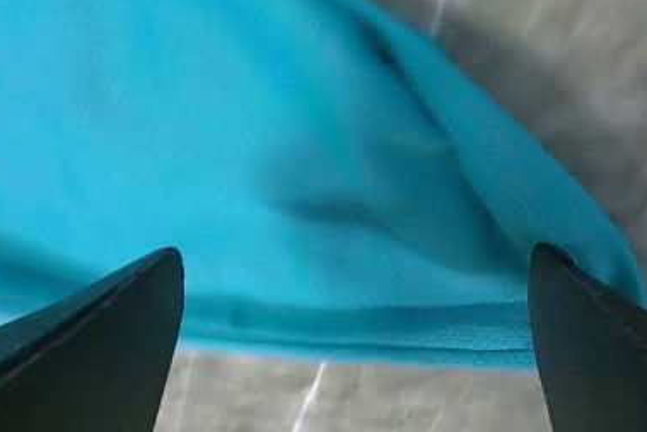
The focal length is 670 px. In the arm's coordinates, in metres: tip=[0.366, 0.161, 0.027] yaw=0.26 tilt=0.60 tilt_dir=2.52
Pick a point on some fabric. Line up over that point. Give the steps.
Fabric: pixel (81, 74)
Where the gripper would land: (380, 236)
Gap right in the image ≈ -0.087 m
Gap up in the image ≈ 0.031 m
Image right, in the arm's axes = (cos(yaw), sin(yaw)) = (cos(0.26), sin(0.26)) = (0.966, 0.257)
Image up, in the arm's axes = (-sin(yaw), cos(yaw)) = (-0.257, 0.966)
Move = gap right · image right + gap up · image up = -0.087 · (0.966, 0.257) + 0.031 · (-0.257, 0.966) = (-0.092, 0.008) m
New position = tip + move = (0.366, 0.161) + (-0.092, 0.008) = (0.274, 0.169) m
Distance to move = √((-0.092)² + 0.008²) = 0.092 m
Lined up already (within 0.02 m)? 0.092 ≥ 0.02, so no
